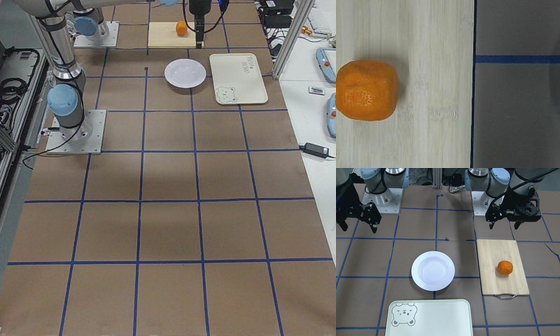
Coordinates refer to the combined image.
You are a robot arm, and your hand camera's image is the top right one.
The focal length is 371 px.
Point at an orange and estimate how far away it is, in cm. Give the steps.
Position in the image: (367, 90)
Endpoints: (366, 59), (366, 121)
Size in the image = 121 - 59 = 62 px
Physical size: about 7.1 cm
Distance = focal length * physical size / size in the image = 371 * 7.1 / 62 = 42.5 cm
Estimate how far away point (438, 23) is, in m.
0.46
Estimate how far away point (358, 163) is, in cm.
48.3
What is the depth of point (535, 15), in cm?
46.0
